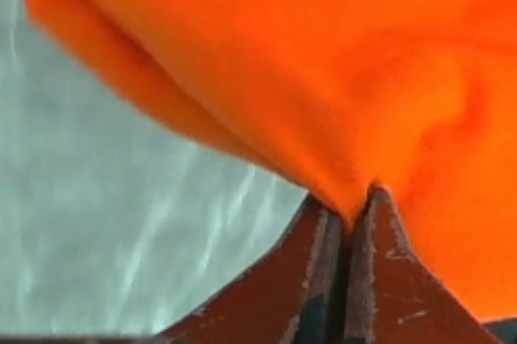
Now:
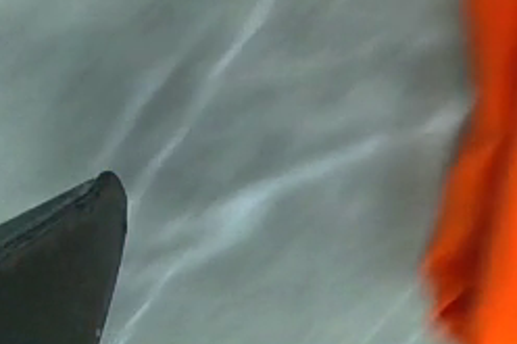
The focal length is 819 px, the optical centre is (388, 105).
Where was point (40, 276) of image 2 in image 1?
on the gripper
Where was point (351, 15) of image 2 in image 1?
out of view
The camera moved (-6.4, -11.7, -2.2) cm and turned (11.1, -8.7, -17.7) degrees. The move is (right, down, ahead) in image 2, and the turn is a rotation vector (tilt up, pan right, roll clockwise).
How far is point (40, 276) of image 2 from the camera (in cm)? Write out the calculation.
Same point in image 1: it moves with the camera, so can't triangulate
Depth by eye ≈ 11.5 cm
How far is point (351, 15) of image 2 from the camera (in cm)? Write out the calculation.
Same point in image 1: out of view, so can't triangulate
Depth by eye ≈ 20.5 cm
